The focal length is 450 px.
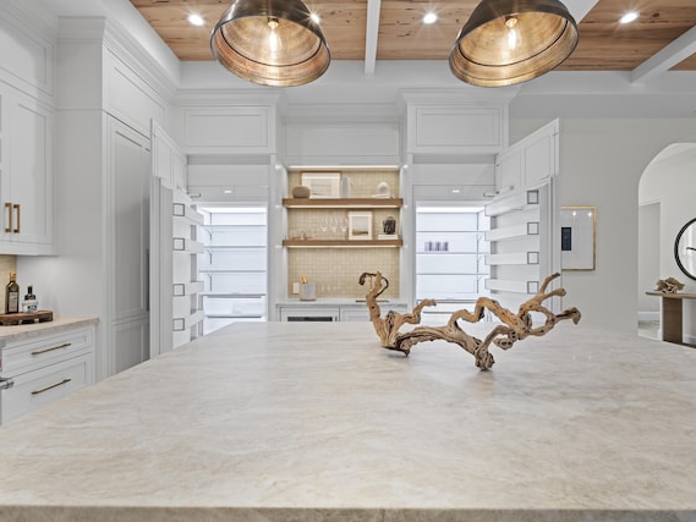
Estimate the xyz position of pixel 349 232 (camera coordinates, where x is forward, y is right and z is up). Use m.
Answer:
(4.34, 0.01, 0.27)

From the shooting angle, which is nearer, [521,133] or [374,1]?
[374,1]

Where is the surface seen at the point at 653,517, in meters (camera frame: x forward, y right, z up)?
(0.47, 0.32, -0.27)

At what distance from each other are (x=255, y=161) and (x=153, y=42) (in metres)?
1.20

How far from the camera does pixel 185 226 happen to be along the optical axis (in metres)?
3.12

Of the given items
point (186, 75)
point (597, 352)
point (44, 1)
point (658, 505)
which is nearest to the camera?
point (658, 505)

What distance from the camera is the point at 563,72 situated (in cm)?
383

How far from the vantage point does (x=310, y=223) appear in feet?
14.4

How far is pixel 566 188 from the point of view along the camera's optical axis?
14.7 feet

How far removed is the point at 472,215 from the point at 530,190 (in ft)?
4.90

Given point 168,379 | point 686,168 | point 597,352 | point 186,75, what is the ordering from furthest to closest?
point 686,168
point 186,75
point 597,352
point 168,379

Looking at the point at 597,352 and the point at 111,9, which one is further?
the point at 111,9

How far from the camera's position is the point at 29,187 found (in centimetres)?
260

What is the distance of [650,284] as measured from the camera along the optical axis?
8.98 m

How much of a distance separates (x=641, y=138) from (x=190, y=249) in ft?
14.6

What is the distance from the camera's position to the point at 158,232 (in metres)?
2.82

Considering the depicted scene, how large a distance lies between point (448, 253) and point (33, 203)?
11.1 ft

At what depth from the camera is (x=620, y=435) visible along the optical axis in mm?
665

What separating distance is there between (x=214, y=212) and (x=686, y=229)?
21.4 feet

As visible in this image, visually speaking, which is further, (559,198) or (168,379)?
(559,198)

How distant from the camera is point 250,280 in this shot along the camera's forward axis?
168 inches

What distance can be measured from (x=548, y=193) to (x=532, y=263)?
1.54 ft

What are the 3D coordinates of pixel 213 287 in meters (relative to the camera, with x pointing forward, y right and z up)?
(4.28, -1.28, -0.26)
